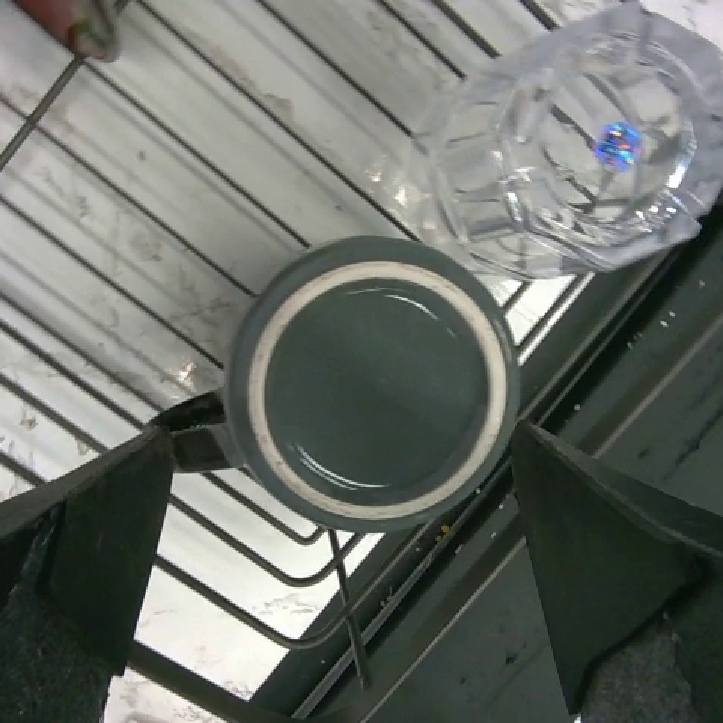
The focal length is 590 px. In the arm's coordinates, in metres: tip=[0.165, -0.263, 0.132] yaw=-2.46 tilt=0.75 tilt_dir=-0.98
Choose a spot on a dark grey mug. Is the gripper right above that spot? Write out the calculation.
Dark grey mug: at (366, 402)
Where the gripper would land: (338, 427)
Offset right in the picture ≈ 0.008 m
Offset up in the picture ≈ 0.007 m
Picture right, in the arm's axes = (cos(yaw), sin(yaw)) = (cos(-2.46), sin(-2.46)) = (-0.777, -0.630)
Picture up, in the arm's axes = (-sin(yaw), cos(yaw)) = (0.630, -0.777)
Move = offset right × picture right + offset up × picture up = 0.008 × (-0.777, -0.630) + 0.007 × (0.630, -0.777) = (-0.002, -0.010) m
Target = tip + move = (0.165, -0.263) + (-0.002, -0.010) = (0.163, -0.273) m
Distance to move = √((-0.002)² + (-0.010)²) = 0.010 m
Lined up (within 0.02 m)? 0.010 < 0.02, so yes
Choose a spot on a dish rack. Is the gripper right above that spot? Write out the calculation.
Dish rack: at (32, 330)
Where the gripper would land: (338, 427)
Offset right in the picture ≈ -0.125 m
Offset up in the picture ≈ 0.019 m
Picture right, in the arm's axes = (cos(yaw), sin(yaw)) = (cos(-2.46), sin(-2.46)) = (-0.777, -0.630)
Picture up, in the arm's axes = (-sin(yaw), cos(yaw)) = (0.630, -0.777)
Move = offset right × picture right + offset up × picture up = -0.125 × (-0.777, -0.630) + 0.019 × (0.630, -0.777) = (0.109, 0.064) m
Target = tip + move = (0.165, -0.263) + (0.109, 0.064) = (0.274, -0.199) m
Distance to move = √(0.109² + 0.064²) = 0.126 m
Lined up (within 0.02 m)? 0.126 ≥ 0.02, so no
